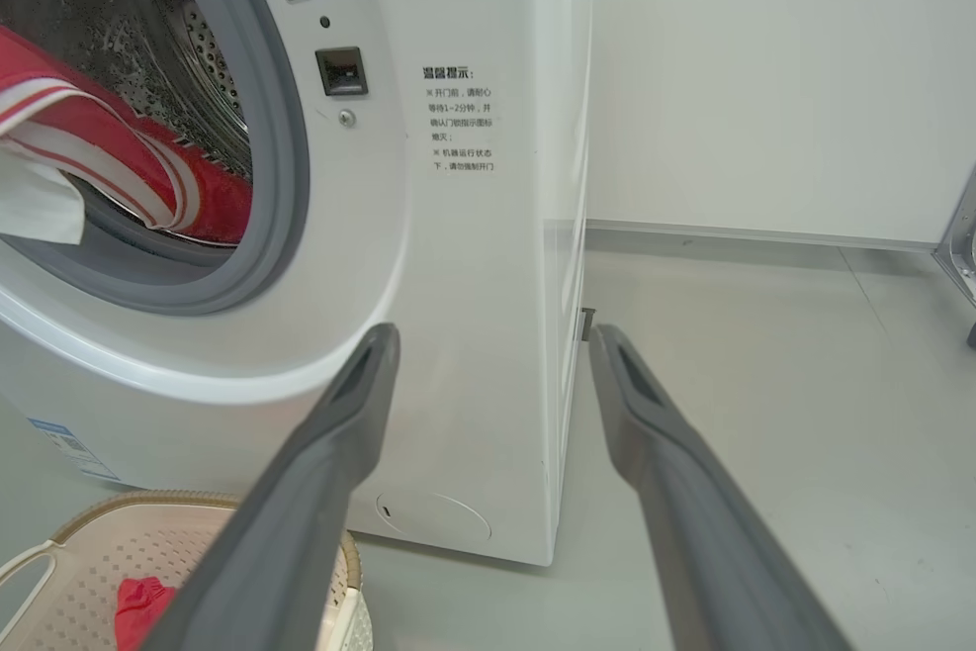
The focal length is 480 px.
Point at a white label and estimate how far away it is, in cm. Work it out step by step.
Location: (10, 196)
Edges: (7, 233), (27, 160)
Size in pixels = √((27 - 7)² + (233 - 160)²) = 76 px
Actual size ≈ 4.2 cm
Depth = focal length · actual size / size in pixels = 480 · 4.2 / 76 = 26.5 cm
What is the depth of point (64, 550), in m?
0.399
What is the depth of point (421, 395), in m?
0.338
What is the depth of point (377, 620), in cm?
46.6
